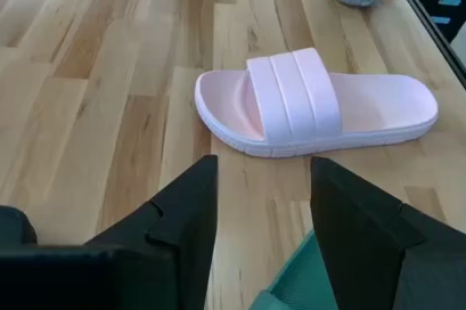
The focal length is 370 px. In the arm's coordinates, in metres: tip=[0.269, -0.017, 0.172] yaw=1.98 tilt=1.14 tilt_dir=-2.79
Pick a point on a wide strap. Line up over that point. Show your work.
Wide strap: pixel (295, 95)
Where the gripper would land: below the image
Offset right in the image ~ 0.059 m
Offset up in the image ~ 0.183 m
Image right, in the arm's axes = (cos(yaw), sin(yaw)) = (cos(1.98), sin(1.98)) = (-0.398, 0.917)
Image up, in the arm's axes = (-sin(yaw), cos(yaw)) = (-0.917, -0.398)
Move = offset right * image right + offset up * image up = 0.059 * (-0.398, 0.917) + 0.183 * (-0.917, -0.398) = (-0.191, -0.019) m
Goal = tip + move = (0.269, -0.017) + (-0.191, -0.019) = (0.078, -0.036) m
Distance to move = sqrt((-0.191)**2 + (-0.019)**2) = 0.192 m
Lined up already (within 0.02 m)? 0.192 >= 0.02, so no
